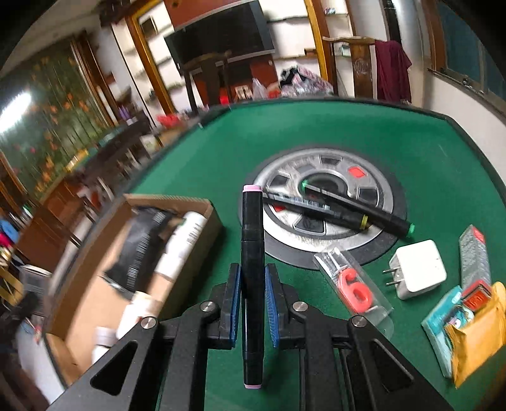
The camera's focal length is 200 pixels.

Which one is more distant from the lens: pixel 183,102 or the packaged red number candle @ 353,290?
pixel 183,102
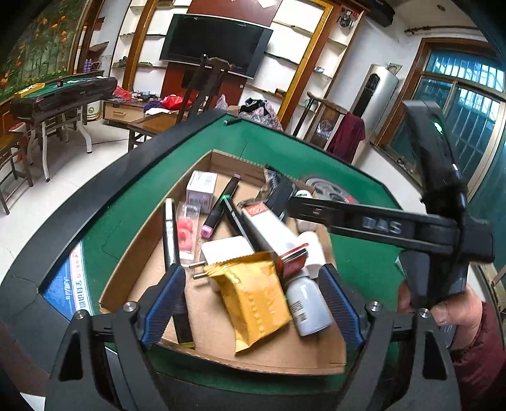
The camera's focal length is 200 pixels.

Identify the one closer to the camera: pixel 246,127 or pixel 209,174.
pixel 209,174
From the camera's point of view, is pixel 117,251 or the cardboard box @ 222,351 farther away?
pixel 117,251
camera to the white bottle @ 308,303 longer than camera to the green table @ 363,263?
no
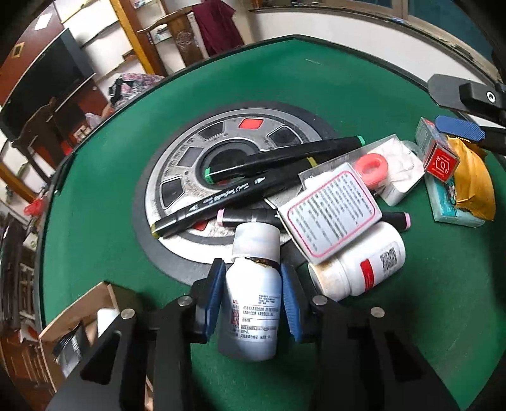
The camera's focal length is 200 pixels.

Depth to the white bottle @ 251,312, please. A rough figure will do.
~0.08 meters
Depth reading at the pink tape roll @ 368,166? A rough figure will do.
~0.11 meters
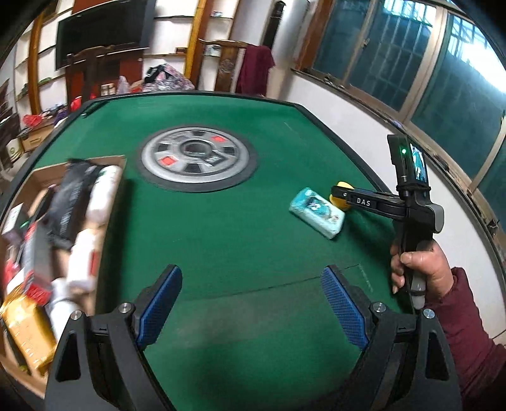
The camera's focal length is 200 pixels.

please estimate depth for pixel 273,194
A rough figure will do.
~0.29 meters
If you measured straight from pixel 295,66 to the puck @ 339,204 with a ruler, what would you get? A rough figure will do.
~2.05 meters
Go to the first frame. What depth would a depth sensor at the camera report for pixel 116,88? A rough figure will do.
~2.17 meters
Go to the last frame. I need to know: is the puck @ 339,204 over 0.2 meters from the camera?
yes
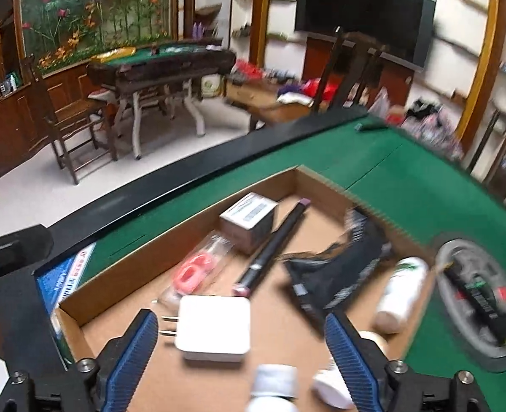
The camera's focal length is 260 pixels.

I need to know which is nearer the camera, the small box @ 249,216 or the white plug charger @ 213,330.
the white plug charger
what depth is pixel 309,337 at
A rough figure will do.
~0.18 meters
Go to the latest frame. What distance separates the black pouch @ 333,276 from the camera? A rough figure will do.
~0.19 meters
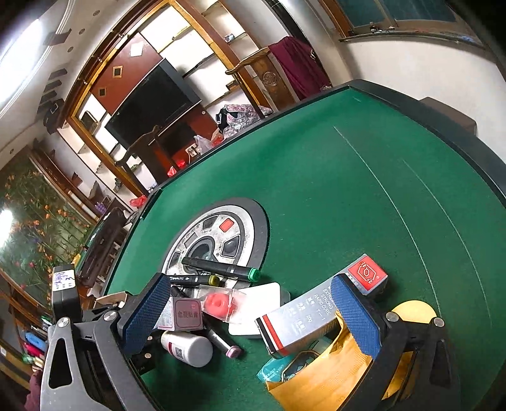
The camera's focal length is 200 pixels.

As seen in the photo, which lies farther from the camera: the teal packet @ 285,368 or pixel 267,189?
pixel 267,189
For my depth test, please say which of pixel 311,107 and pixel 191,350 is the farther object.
pixel 311,107
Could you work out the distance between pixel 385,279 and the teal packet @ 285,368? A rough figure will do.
~0.09 meters
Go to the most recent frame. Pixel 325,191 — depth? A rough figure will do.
~0.22 meters
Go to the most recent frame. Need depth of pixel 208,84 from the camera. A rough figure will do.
~1.71 meters
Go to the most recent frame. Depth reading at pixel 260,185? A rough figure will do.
~0.31 meters
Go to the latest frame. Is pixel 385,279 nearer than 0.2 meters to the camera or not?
yes
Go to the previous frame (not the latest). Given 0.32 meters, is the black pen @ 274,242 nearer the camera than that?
yes
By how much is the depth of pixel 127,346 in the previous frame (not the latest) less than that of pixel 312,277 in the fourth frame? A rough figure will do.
0.14 meters
